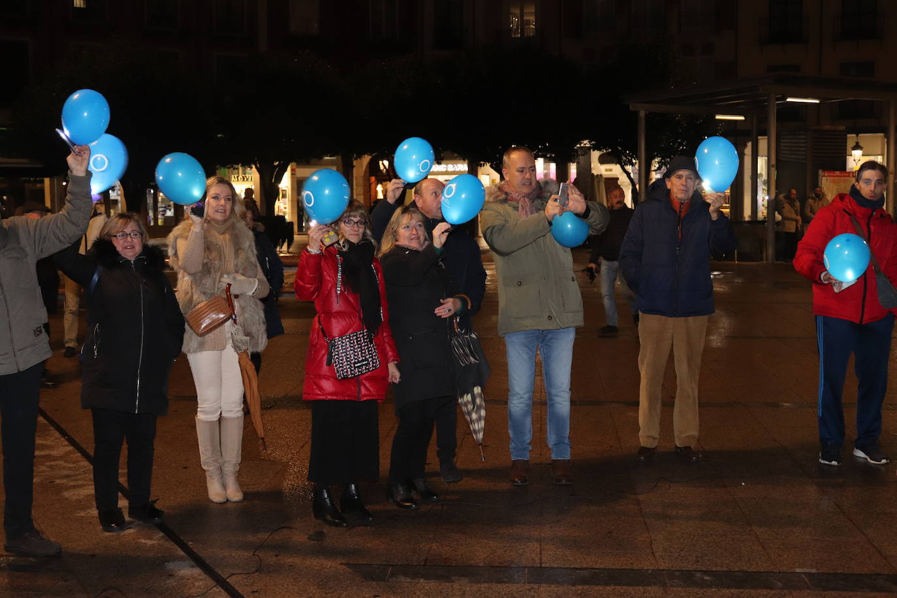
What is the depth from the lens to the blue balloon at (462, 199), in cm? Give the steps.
Opposite edges: (462, 174), (462, 224)
Actual size across the view ≈ 27.3 cm
Size in pixels = 224 - 174 = 50 px
Focal length ≈ 1030 px
Depth = focal length * actual size / size in pixels = 1030 * 27.3 / 50 = 562.4 cm
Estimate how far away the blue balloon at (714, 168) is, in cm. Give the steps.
Opposite edges: (717, 135), (717, 192)
Actual size across the view ≈ 35.4 cm
Size in pixels = 192 - 135 = 57 px
Depth = focal length * actual size / size in pixels = 1030 * 35.4 / 57 = 639.7 cm
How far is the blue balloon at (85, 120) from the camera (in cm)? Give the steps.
Opposite edges: (85, 89), (85, 144)
Actual size across the view ≈ 28.9 cm
Size in pixels = 144 - 89 = 55 px
Depth = focal length * actual size / size in pixels = 1030 * 28.9 / 55 = 541.2 cm
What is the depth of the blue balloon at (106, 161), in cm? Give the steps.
Opposite edges: (105, 133), (105, 191)
Actual size across the view ≈ 34.2 cm
Size in pixels = 191 - 133 = 58 px
Depth = focal length * actual size / size in pixels = 1030 * 34.2 / 58 = 607.3 cm
